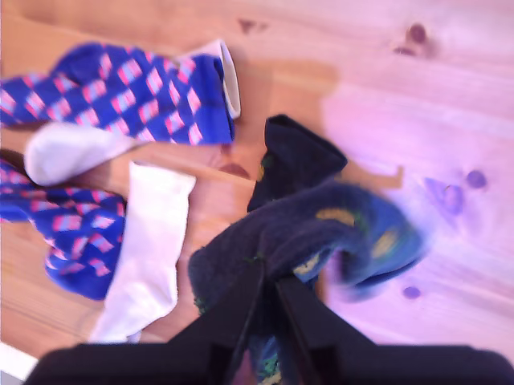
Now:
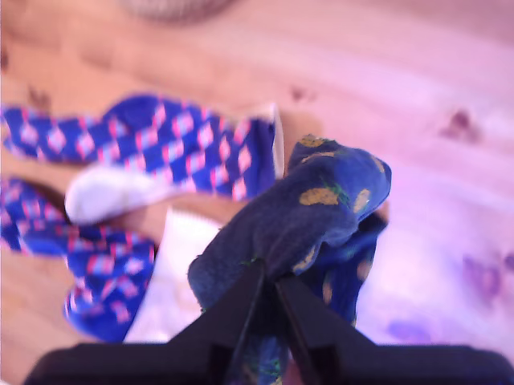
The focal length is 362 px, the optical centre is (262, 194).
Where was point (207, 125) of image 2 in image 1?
[154, 70]
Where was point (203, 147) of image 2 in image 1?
[154, 94]
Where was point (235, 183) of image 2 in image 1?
[190, 127]
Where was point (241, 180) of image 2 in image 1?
[194, 123]
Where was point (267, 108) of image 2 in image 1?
[214, 46]
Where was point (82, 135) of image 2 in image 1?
[30, 96]
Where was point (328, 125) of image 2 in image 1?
[280, 55]
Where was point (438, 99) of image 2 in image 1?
[392, 13]
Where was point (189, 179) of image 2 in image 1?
[146, 129]
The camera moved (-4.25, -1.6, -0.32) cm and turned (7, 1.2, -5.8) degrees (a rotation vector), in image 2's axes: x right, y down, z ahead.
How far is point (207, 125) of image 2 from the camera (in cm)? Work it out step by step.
Match in image 1: (154, 70)
Lens distortion: small
With the camera's turn undone = (154, 70) rotated by (-7, -1.2, 5.8) degrees = (160, 107)
Disparity in x = 160 − 207 = -47 px
Pixels from centre = 160 − 262 = -102 px
Depth = (focal length × move right − pixels from centre × move ahead) / disparity = (362 × (-4.25) − (-102) × (-0.32)) / (-47) = (-1538.5 − 32.64) / (-47) = -1571.14 / (-47) = 33.4 cm
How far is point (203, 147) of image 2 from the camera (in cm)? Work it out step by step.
Match in image 1: (154, 94)
Lens distortion: small
With the camera's turn undone = (154, 94) rotated by (-7, -1.2, 5.8) degrees = (157, 129)
Disparity in x = 157 − 203 = -46 px
Pixels from centre = 157 − 262 = -105 px
Depth = (focal length × move right − pixels from centre × move ahead) / disparity = (362 × (-4.25) − (-105) × (-0.32)) / (-46) = (-1538.5 − 33.6) / (-46) = -1572.1 / (-46) = 34.2 cm
